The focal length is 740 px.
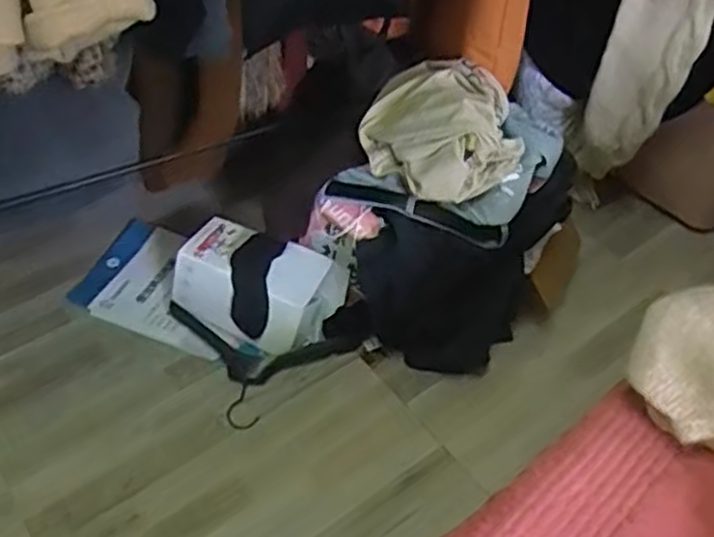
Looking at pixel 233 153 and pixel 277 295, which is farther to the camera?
pixel 233 153

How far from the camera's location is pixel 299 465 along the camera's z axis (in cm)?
116.3

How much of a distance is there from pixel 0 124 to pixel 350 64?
64.0cm

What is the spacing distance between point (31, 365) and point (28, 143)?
36.9 cm

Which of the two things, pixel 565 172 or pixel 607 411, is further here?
pixel 565 172

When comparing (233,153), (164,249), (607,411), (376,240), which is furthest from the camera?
(233,153)

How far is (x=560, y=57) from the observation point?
1442 mm

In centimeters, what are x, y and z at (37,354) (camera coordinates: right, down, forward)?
(-54.5, 14.7, 126.1)

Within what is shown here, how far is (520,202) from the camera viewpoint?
3.724 ft

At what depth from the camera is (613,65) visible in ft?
4.18

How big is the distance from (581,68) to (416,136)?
475 mm

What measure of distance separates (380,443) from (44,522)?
509mm

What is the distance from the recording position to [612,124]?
4.421 ft

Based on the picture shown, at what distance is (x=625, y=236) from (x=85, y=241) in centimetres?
107.7

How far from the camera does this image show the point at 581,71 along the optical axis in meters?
1.42

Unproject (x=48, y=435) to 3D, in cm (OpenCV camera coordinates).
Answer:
(-48.2, 26.0, 115.8)

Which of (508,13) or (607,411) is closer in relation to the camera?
(607,411)

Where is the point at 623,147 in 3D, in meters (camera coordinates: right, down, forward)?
(0.496, -0.225, 1.376)

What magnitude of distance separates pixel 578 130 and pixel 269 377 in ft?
2.51

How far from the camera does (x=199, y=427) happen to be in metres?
1.19

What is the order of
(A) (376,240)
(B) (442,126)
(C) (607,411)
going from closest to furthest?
(C) (607,411), (B) (442,126), (A) (376,240)

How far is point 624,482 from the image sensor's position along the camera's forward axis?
688 mm

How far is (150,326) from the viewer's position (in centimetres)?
131.3
